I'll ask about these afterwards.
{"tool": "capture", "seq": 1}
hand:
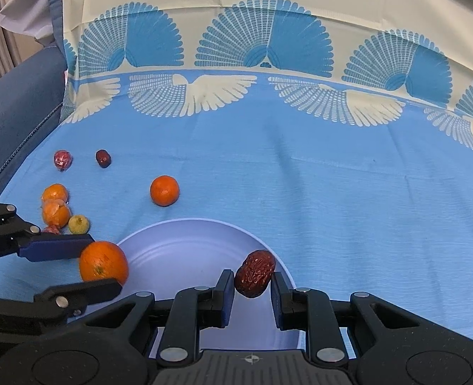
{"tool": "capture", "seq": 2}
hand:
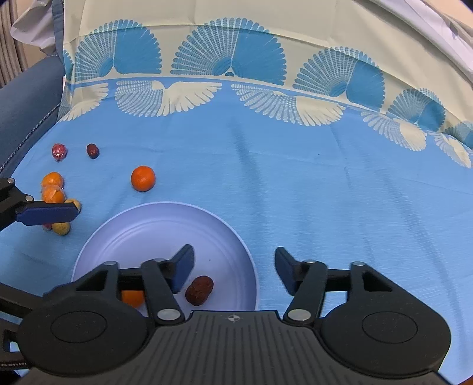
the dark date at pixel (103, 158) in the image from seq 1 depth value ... 36 centimeters
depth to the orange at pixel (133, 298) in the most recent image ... 17 centimeters
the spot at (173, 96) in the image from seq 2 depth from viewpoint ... 45 centimeters
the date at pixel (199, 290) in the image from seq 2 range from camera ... 19 centimeters
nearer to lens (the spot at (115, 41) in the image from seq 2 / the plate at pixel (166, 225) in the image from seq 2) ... the plate at pixel (166, 225) in the image from seq 2
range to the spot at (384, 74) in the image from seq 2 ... 43 centimeters
